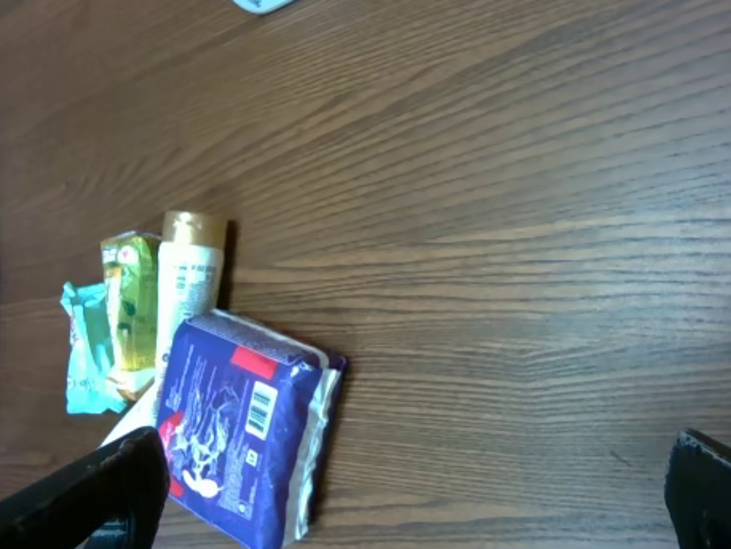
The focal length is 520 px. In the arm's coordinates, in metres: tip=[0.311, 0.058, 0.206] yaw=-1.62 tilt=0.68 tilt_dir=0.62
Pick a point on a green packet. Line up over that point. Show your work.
Green packet: pixel (133, 248)
Spot straight below the gripper: (589, 363)
Error right in the image ≈ -0.345 m
Error up in the image ≈ 0.077 m
Image right, in the arm's axes = (cos(yaw), sin(yaw)) = (cos(-1.62), sin(-1.62)) = (-0.049, -0.999)
Image up, in the arm's axes = (-sin(yaw), cos(yaw)) = (0.999, -0.049)
Move = error right × image right + error up × image up = -0.345 × (-0.049, -0.999) + 0.077 × (0.999, -0.049) = (0.094, 0.341) m
Goal = tip + move = (0.311, 0.058) + (0.094, 0.341) = (0.405, 0.399) m
Distance to move = √(0.094² + 0.341²) = 0.354 m
Lined up before the move (within 0.02 m)? 0.354 ≥ 0.02, so no
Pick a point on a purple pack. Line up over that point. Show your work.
Purple pack: pixel (249, 390)
Spot straight below the gripper: (589, 363)
Error right in the image ≈ -0.198 m
Error up in the image ≈ -0.023 m
Image right, in the arm's axes = (cos(yaw), sin(yaw)) = (cos(-1.62), sin(-1.62)) = (-0.049, -0.999)
Image up, in the arm's axes = (-sin(yaw), cos(yaw)) = (0.999, -0.049)
Move = error right × image right + error up × image up = -0.198 × (-0.049, -0.999) + (-0.023) × (0.999, -0.049) = (-0.013, 0.199) m
Goal = tip + move = (0.311, 0.058) + (-0.013, 0.199) = (0.298, 0.257) m
Distance to move = √((-0.013)² + 0.199²) = 0.199 m
Lined up before the move (within 0.02 m)? 0.199 ≥ 0.02, so no
